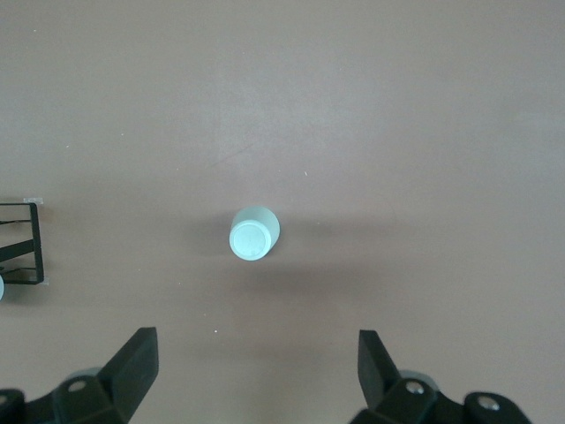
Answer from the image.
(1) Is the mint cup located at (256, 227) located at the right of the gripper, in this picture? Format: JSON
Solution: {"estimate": false}
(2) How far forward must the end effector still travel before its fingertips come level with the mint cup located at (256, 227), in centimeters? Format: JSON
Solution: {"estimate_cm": 28.8}
